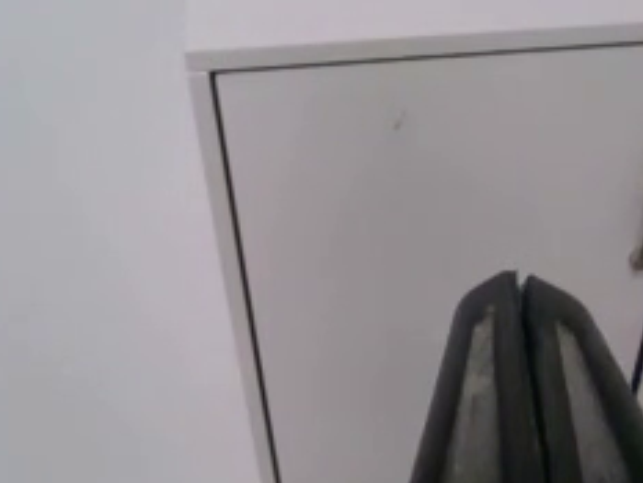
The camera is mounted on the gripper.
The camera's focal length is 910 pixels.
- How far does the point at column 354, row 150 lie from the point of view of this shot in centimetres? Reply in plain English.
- Somewhere near 51.3 centimetres.
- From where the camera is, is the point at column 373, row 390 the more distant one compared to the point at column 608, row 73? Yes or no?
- Yes
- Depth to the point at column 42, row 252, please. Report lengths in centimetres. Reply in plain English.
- I'd estimate 89.9 centimetres.
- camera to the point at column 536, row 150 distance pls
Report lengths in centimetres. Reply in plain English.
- I'd say 52.9 centimetres.
